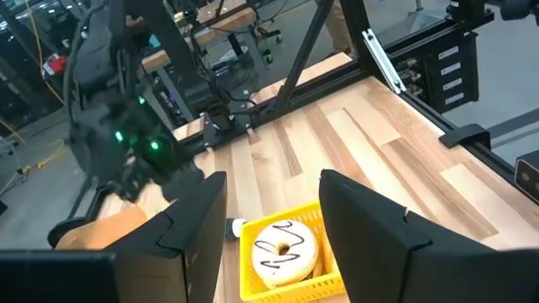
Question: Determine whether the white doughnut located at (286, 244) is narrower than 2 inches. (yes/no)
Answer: no

